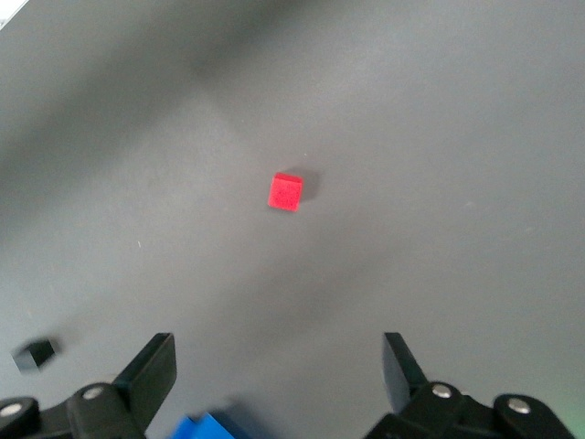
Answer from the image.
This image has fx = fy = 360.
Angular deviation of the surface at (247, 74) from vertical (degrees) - 90°
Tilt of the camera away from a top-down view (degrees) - 18°
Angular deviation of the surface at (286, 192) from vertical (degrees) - 86°
